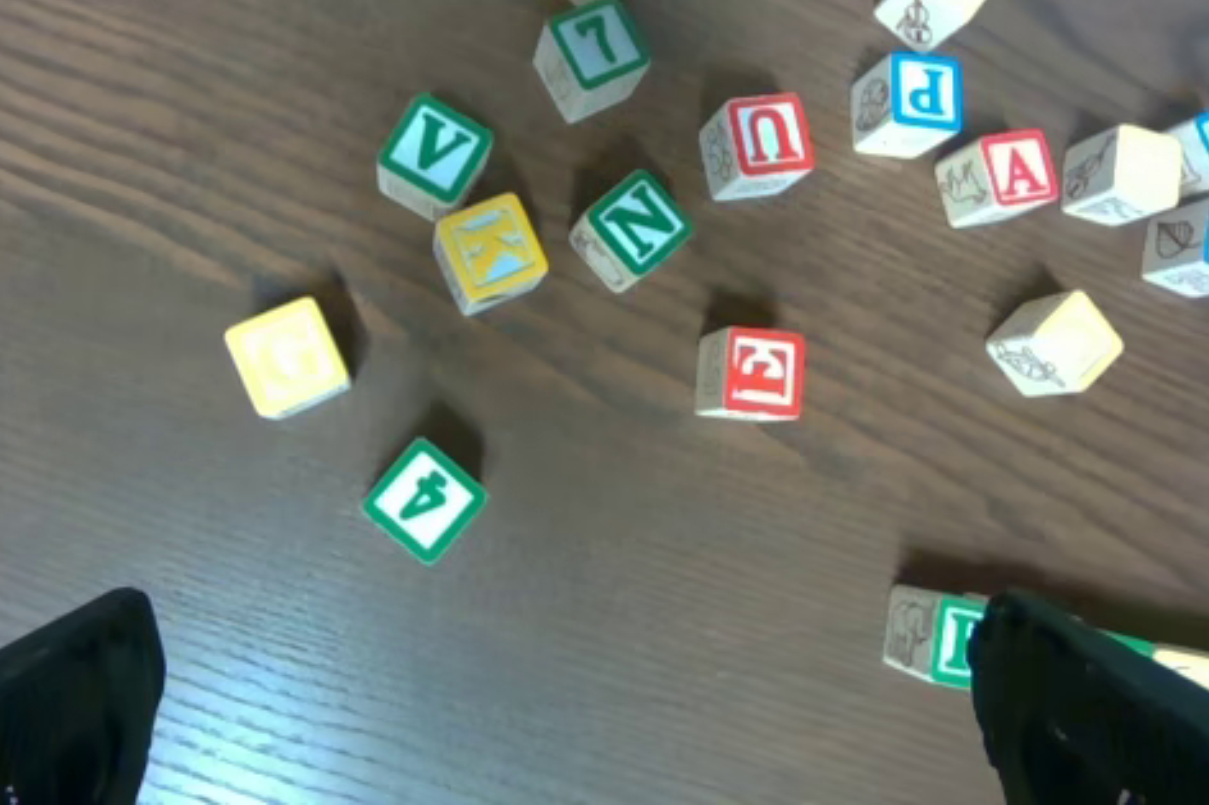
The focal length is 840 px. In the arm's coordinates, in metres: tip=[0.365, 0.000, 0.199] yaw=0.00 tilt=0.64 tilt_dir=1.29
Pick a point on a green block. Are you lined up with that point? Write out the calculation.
Green block: pixel (426, 501)
Spot straight below the gripper: (441, 535)
Error right in the picture ≈ -0.005 m
Error up in the picture ≈ 0.011 m
Picture right, in the arm's axes = (cos(yaw), sin(yaw)) = (cos(0.00), sin(0.00)) = (1.000, 0.000)
Picture up, in the arm's axes = (-sin(yaw), cos(yaw)) = (0.000, 1.000)
Move = error right * picture right + error up * picture up = -0.005 * (1.000, 0.000) + 0.011 * (0.000, 1.000) = (-0.005, 0.011) m
Goal = tip + move = (0.365, 0.000) + (-0.005, 0.011) = (0.360, 0.011) m
Distance to move = sqrt((-0.005)^2 + 0.011^2) = 0.012 m
Lined up (within 0.02 m)? 0.012 < 0.02, so yes
